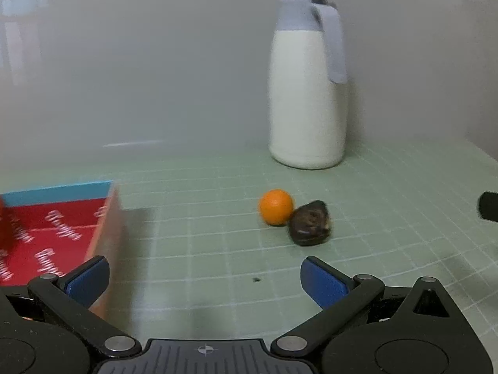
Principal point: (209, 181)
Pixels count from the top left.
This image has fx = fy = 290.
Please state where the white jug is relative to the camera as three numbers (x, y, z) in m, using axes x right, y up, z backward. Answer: (0.144, 0.145, -0.376)
